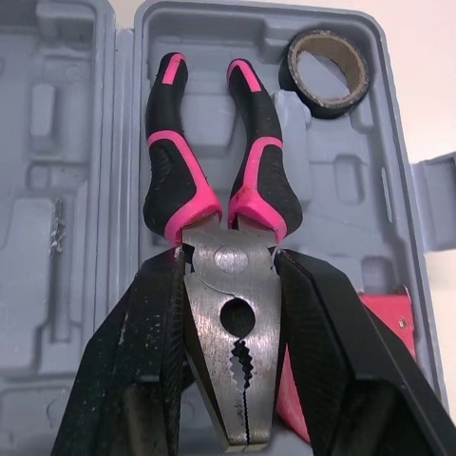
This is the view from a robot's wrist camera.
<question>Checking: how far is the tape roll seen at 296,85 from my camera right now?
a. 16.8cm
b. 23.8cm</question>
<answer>a. 16.8cm</answer>
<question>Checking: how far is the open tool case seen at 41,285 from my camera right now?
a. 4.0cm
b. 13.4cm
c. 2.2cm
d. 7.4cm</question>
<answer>b. 13.4cm</answer>
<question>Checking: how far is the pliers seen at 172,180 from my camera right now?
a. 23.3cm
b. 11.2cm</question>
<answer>b. 11.2cm</answer>
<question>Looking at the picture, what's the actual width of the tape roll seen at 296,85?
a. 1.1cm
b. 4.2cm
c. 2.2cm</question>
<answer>b. 4.2cm</answer>
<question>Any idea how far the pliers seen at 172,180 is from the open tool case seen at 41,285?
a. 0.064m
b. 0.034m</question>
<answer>a. 0.064m</answer>
